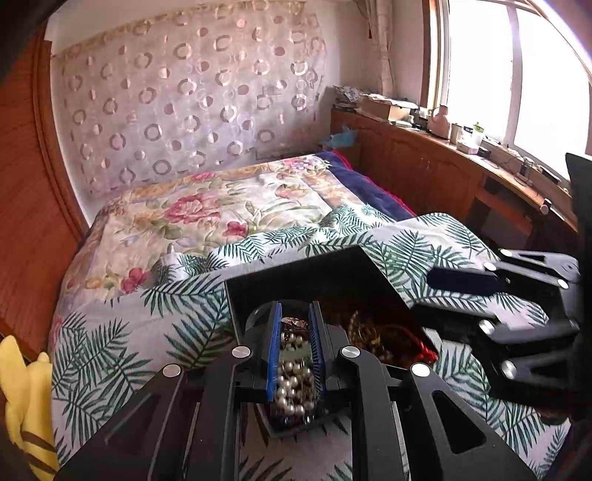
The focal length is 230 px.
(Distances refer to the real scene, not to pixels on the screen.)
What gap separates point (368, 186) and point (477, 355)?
3.495 ft

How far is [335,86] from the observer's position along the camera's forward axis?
168.2 cm

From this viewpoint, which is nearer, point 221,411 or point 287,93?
point 221,411

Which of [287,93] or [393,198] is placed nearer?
[393,198]

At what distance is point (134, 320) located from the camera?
20.4 centimetres

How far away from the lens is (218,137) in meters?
1.644

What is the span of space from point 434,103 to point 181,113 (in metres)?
2.045

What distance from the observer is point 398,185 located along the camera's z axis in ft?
4.820

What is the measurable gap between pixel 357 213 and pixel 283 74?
1504 mm

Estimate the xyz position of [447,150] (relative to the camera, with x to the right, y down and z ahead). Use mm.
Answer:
(876, -589, 1006)

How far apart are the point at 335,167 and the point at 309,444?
1.255m

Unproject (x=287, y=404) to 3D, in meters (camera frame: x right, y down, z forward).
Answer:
(-0.006, 0.108, 0.136)

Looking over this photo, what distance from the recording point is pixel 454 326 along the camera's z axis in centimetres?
9.6

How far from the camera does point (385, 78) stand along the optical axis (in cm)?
143.5

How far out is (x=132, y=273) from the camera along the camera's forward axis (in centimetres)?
60.6

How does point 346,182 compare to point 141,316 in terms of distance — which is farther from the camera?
point 346,182

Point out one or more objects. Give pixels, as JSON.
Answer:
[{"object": "pearl strand", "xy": [294, 381]}]

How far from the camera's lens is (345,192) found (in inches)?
39.50
